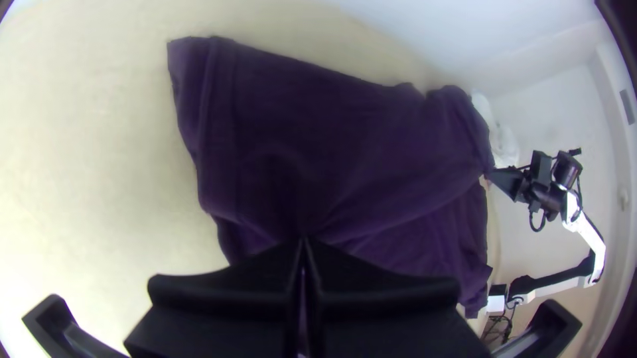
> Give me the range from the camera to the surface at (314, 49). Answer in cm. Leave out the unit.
19.7
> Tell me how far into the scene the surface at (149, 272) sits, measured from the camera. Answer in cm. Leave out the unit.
9.2
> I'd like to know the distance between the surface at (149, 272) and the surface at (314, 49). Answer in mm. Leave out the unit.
224
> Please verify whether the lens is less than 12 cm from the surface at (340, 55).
no
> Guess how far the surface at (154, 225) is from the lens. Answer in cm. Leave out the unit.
9.9
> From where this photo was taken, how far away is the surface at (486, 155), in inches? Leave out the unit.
11.7
